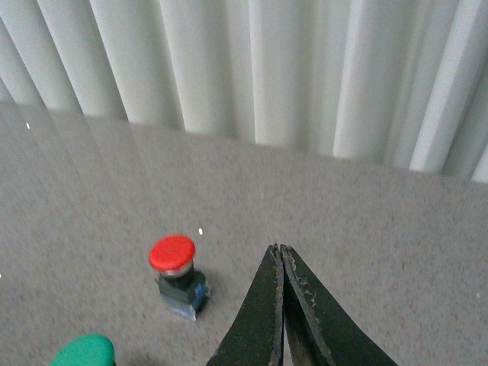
Q: Compared to the green button at (90, 350), is the red button at (173, 251) more to the left or to the right in this photo? Format: JSON
A: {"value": "right"}
Q: Is the red button at (173, 251) wider than a width of 2cm? Format: JSON
A: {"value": true}
Q: From the green button at (90, 350), is the red button at (173, 251) down or up in the frame? Format: JSON
A: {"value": "up"}
